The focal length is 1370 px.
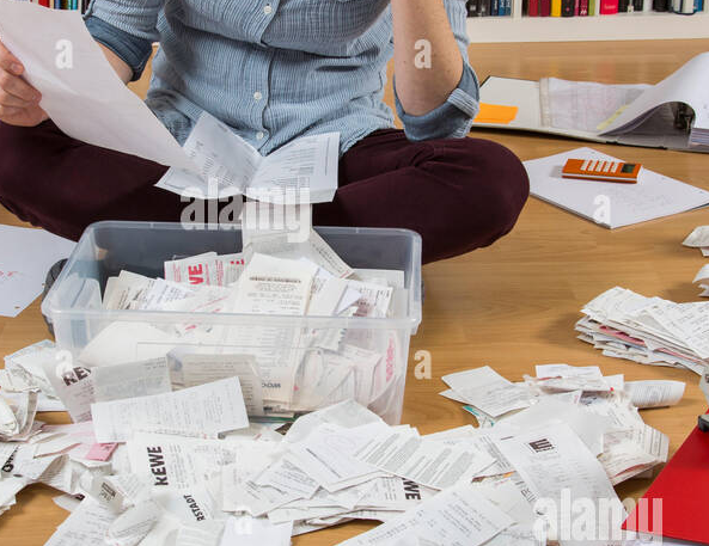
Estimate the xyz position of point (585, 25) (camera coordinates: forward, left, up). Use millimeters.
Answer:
(3082, -509, 549)

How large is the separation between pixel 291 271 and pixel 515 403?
0.28 metres

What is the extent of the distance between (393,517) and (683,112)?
4.43ft

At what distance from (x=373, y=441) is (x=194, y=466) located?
184 millimetres

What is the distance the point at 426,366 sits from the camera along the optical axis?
160 cm

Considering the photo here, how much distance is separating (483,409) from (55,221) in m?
0.59

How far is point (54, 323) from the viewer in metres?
1.41

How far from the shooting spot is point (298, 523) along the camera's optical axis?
127 centimetres

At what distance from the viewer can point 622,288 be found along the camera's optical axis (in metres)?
1.76

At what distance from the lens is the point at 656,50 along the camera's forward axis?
300cm

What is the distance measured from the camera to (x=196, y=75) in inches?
69.5

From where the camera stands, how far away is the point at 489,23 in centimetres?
307

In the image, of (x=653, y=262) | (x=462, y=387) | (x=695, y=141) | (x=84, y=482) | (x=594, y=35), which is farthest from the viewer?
(x=594, y=35)

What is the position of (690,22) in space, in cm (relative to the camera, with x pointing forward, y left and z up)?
(310, -74, 56)

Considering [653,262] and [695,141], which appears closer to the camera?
[653,262]

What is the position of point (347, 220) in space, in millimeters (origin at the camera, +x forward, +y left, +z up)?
(1660, 9, 64)

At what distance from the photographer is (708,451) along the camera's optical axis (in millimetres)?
1245

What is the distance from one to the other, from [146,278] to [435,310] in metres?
0.43

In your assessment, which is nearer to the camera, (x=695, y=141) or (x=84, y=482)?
(x=84, y=482)

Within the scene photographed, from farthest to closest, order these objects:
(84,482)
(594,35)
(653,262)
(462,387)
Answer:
(594,35) > (653,262) > (462,387) > (84,482)

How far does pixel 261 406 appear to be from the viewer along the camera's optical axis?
144 cm

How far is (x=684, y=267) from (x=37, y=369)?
890mm

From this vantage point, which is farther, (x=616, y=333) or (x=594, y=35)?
(x=594, y=35)
